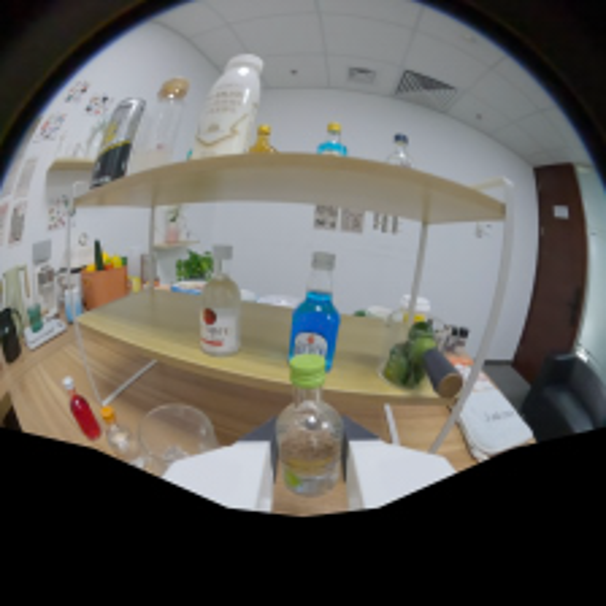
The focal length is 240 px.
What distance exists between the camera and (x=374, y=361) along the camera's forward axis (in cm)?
22.6

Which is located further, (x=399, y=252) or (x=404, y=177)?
(x=399, y=252)

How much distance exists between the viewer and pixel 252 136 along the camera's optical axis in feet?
5.652

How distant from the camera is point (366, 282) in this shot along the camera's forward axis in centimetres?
196.8

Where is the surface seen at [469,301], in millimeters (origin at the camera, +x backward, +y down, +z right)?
(-1887, -30, 1617)

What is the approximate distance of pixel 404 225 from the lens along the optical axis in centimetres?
179.9

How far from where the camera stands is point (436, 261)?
1839mm

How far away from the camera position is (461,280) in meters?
1.847

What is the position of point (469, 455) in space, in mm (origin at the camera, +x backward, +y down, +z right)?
(-240, 241, 264)

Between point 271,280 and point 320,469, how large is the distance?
200.7cm

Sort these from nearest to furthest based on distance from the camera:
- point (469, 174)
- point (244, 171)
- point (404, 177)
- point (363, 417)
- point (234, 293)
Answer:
point (404, 177)
point (244, 171)
point (234, 293)
point (363, 417)
point (469, 174)

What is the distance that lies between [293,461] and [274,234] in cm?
199.1

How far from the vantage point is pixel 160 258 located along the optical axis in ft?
4.442

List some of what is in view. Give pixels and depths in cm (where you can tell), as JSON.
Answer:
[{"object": "small clear bottle", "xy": [309, 431]}, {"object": "two-level wooden shelf", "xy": [339, 179], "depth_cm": 16.1}, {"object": "dark can", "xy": [445, 374], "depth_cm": 12.1}, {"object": "wooden table", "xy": [41, 393]}, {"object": "red label", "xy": [220, 315], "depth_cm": 19.0}, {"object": "green bottle", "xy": [404, 361], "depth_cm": 17.5}]

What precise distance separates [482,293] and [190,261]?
2546 millimetres

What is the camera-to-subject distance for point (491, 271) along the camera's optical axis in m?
1.773

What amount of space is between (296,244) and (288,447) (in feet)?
6.388
